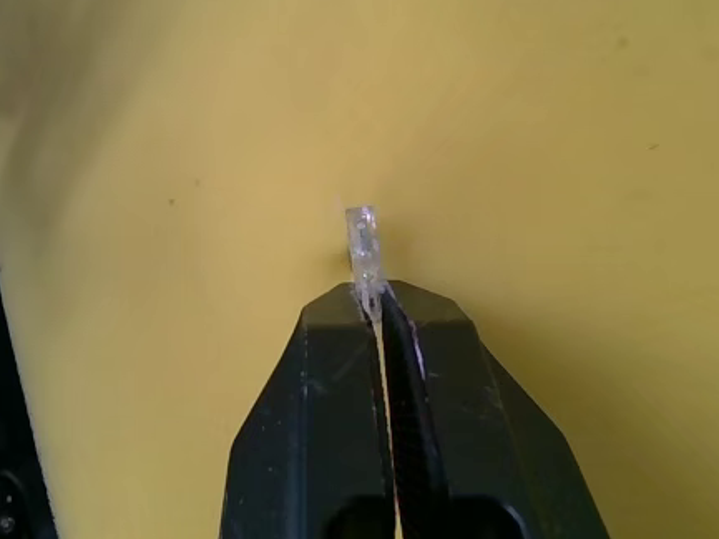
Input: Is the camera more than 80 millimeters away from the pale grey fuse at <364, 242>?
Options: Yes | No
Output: Yes
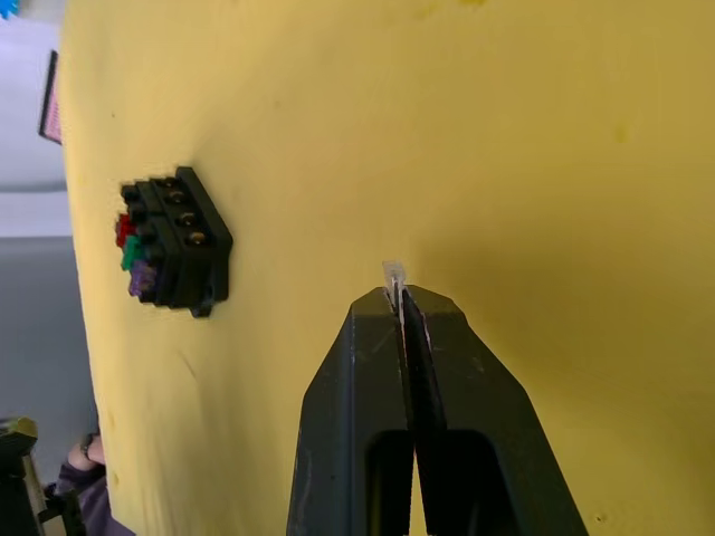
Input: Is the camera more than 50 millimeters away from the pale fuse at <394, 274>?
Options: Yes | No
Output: Yes
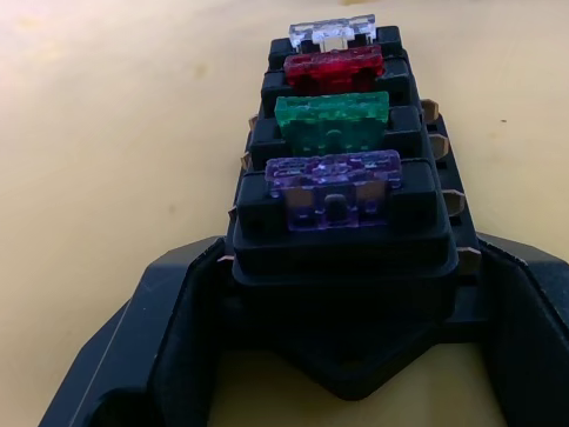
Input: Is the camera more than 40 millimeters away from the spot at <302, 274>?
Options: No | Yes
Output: Yes
